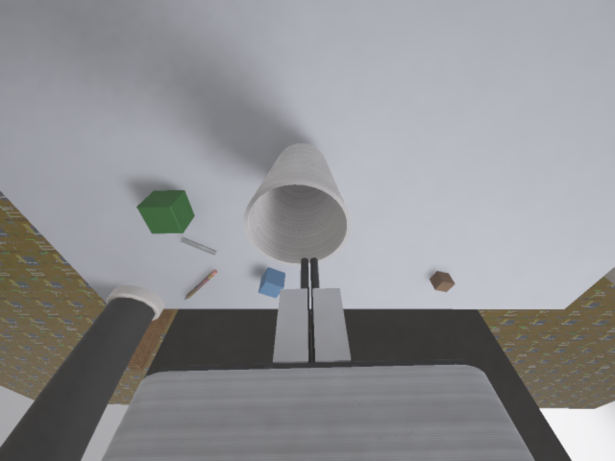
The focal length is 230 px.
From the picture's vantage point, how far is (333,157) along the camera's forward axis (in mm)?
264

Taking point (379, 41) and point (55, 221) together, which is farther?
point (55, 221)

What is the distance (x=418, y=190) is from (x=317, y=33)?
19.7 cm

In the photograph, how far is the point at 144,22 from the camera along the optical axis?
193mm

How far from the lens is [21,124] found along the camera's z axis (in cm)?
24.5

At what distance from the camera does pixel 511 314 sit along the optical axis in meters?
2.070

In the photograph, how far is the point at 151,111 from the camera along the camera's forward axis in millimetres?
236

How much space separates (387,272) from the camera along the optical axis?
38.3 centimetres

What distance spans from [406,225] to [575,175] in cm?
19.2

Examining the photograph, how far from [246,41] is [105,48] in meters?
0.125

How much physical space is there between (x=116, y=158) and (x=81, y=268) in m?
0.244

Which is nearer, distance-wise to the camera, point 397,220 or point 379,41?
point 379,41

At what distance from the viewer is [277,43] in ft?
0.659

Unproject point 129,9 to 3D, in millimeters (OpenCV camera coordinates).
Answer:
(-144, -179, 188)

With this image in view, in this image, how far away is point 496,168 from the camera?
0.883 feet

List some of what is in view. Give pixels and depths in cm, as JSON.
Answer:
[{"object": "cube", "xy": [442, 281], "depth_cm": 36.3}, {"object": "block", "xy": [166, 211], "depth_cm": 26.5}, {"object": "pen", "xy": [201, 283], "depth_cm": 39.6}, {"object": "cup", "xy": [298, 209], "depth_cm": 25.8}]

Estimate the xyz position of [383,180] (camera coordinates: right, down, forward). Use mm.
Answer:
(92, -61, 280)

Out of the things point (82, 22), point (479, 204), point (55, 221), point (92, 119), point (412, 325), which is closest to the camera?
point (82, 22)
